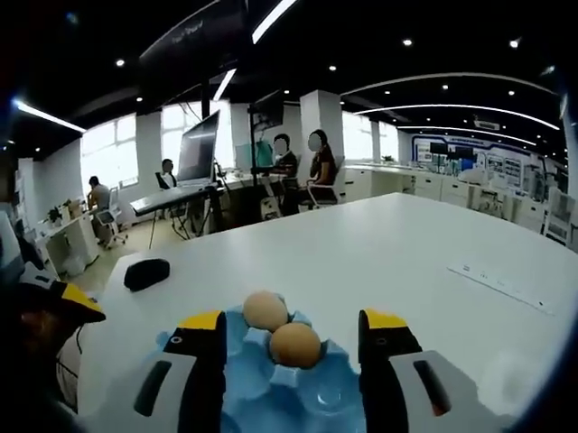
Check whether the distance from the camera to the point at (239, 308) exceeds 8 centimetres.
Yes
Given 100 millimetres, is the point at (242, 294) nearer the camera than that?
No
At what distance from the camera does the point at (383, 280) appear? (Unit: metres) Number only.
0.251
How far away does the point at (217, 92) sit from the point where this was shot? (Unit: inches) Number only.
118.4
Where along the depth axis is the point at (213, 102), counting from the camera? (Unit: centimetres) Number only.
348.1
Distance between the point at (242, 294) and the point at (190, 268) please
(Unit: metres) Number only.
0.137
